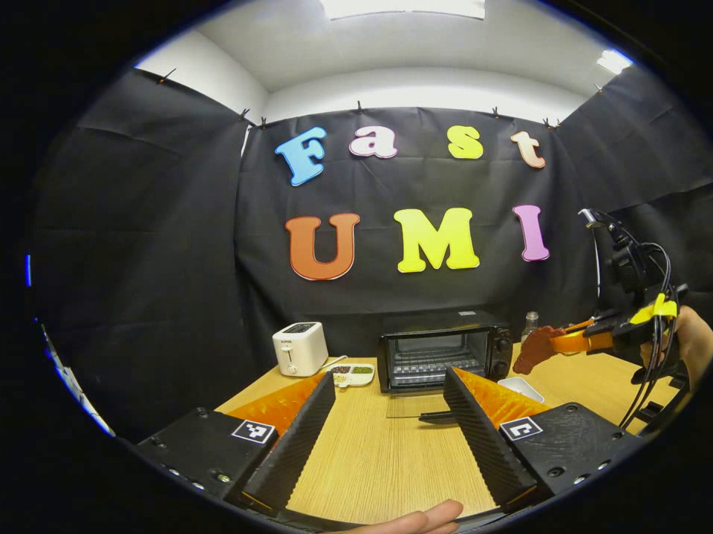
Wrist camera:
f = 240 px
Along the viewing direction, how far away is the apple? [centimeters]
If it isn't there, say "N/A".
N/A

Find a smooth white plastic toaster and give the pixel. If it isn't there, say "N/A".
x=300, y=348

